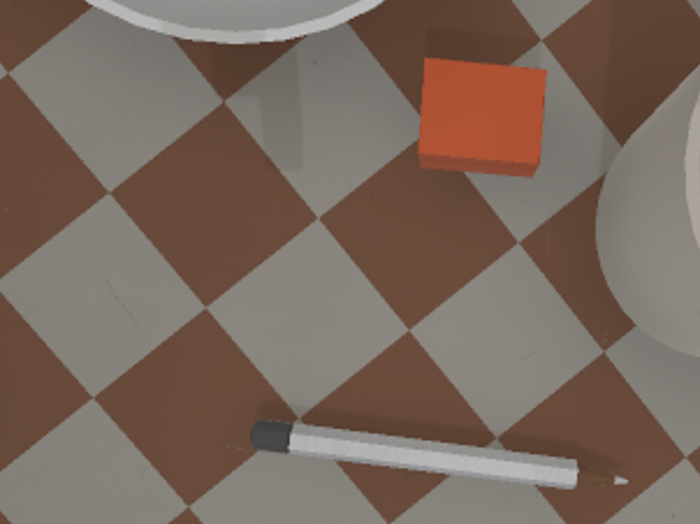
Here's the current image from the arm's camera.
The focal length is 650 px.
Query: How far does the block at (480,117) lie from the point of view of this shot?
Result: 187 millimeters
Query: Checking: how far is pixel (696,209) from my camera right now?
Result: 118 millimeters
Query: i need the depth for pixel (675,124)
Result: 131 millimeters
